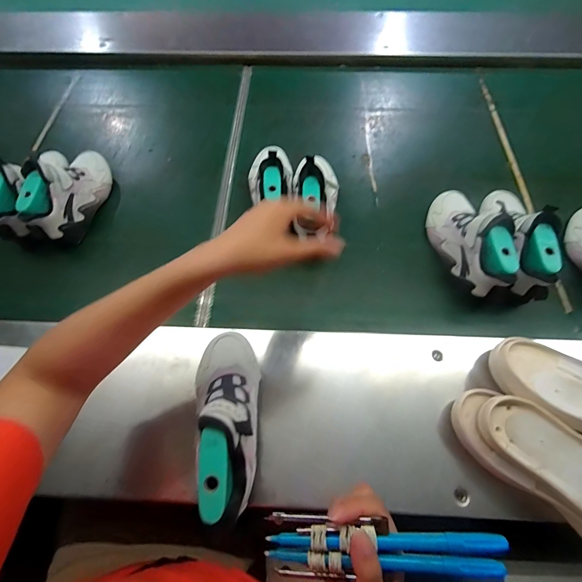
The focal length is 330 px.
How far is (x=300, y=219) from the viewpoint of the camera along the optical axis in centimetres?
32.8

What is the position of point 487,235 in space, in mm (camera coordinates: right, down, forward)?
(299, -85, 498)

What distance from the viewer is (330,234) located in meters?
0.34

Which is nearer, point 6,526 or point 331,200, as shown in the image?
point 6,526

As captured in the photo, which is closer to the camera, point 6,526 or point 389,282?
point 6,526

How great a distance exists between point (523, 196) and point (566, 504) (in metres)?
0.54

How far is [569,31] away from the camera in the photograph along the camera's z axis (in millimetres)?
833

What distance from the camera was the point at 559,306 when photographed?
554 mm

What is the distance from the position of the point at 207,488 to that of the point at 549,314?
0.59 meters

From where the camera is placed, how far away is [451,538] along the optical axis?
23.0cm

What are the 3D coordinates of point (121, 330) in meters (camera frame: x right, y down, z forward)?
(-0.170, 0.039, 0.328)

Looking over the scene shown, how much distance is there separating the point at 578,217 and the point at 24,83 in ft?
4.40

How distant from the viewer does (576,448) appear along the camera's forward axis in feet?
1.27

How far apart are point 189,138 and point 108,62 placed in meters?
0.46

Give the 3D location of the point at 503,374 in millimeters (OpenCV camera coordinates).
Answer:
(287, 113, 442)

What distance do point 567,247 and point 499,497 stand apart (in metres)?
0.45

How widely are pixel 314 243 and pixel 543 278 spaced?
38.8cm

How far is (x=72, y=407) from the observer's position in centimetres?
34.2

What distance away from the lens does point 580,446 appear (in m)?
0.39

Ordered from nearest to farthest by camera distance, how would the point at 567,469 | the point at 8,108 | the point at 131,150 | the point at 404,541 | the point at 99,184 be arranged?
1. the point at 404,541
2. the point at 567,469
3. the point at 99,184
4. the point at 131,150
5. the point at 8,108

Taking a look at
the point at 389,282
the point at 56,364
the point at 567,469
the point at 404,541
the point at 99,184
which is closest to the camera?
the point at 404,541

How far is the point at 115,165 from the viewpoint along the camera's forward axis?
2.396 ft
